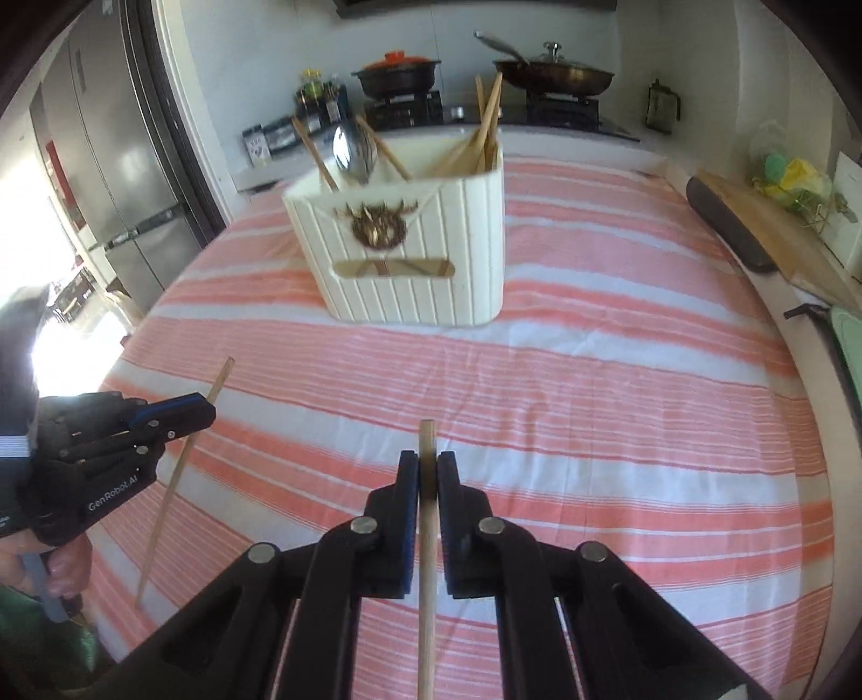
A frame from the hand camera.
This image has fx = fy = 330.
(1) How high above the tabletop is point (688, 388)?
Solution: 0.0 cm
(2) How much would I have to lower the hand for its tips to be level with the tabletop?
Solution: 6.9 cm
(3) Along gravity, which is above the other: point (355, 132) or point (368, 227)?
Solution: point (355, 132)
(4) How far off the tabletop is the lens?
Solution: 19.4 cm
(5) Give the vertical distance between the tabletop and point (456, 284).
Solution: 4.3 cm
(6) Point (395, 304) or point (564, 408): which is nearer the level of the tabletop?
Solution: point (564, 408)
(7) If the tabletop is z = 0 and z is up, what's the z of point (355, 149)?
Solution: 12.4 cm
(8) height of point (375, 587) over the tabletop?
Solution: 11.9 cm
